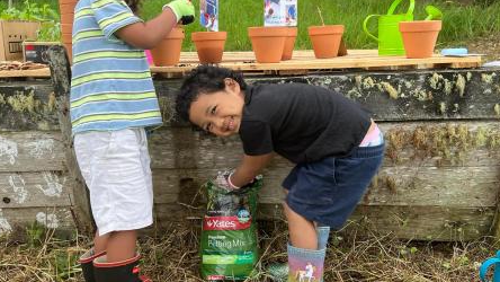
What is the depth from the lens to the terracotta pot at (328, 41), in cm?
247.3
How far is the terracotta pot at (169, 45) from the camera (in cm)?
231.2
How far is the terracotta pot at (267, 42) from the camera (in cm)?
227.5
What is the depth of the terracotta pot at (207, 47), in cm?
233.6
